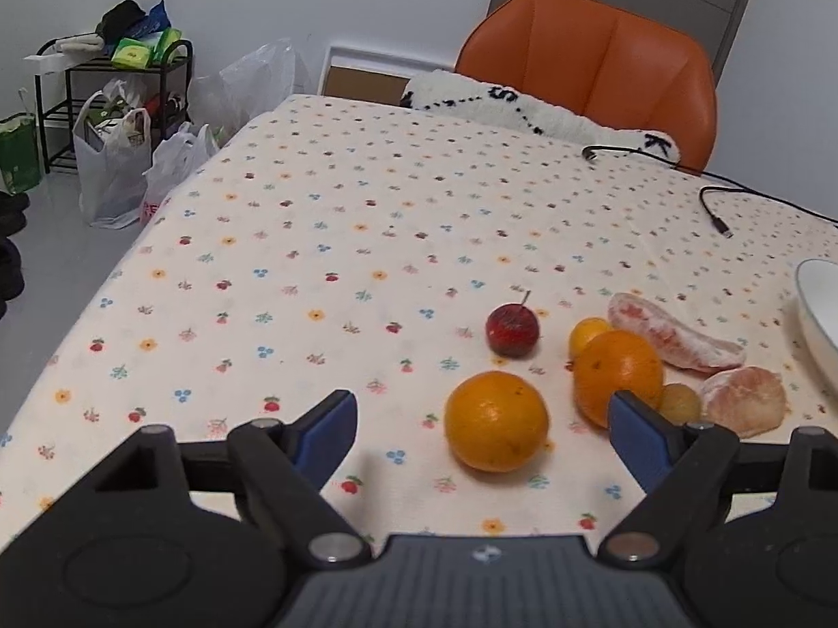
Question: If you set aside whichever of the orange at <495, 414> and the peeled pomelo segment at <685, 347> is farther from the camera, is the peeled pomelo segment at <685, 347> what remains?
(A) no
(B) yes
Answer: A

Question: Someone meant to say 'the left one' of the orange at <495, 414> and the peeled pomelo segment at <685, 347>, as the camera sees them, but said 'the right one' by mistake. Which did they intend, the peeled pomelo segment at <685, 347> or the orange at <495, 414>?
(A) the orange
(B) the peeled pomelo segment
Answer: A

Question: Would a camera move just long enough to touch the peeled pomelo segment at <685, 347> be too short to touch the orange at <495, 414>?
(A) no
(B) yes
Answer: A

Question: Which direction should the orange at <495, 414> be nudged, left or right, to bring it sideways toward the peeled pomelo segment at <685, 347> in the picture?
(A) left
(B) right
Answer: B

